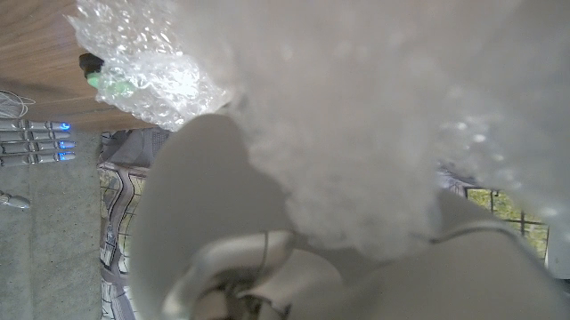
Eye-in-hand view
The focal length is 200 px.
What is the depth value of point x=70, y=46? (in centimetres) About 28.7 centimetres
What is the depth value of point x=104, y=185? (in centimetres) About 91.0 centimetres
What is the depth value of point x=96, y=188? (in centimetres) About 92.4 centimetres
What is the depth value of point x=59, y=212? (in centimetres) About 80.4 centimetres
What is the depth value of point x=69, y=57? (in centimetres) About 31.5 centimetres
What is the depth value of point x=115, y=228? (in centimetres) About 82.8 centimetres
